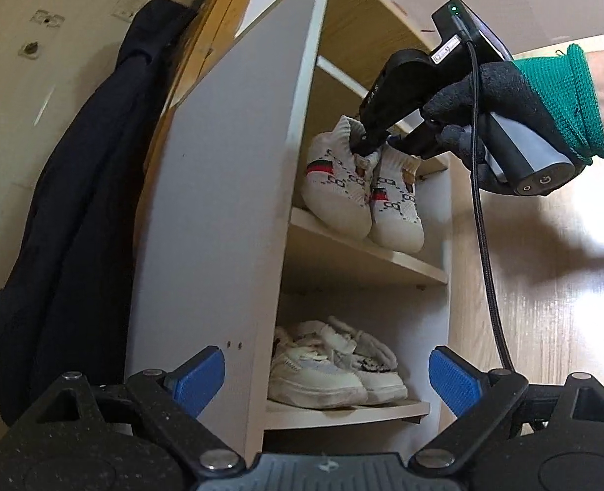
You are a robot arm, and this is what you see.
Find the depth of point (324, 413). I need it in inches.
11.7 inches

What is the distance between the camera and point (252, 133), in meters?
0.347 meters

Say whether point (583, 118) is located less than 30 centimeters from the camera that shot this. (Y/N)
Y

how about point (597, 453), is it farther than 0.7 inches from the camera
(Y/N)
Y

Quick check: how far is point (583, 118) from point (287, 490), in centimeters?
22.1 centimeters

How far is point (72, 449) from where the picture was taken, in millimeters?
53 millimeters

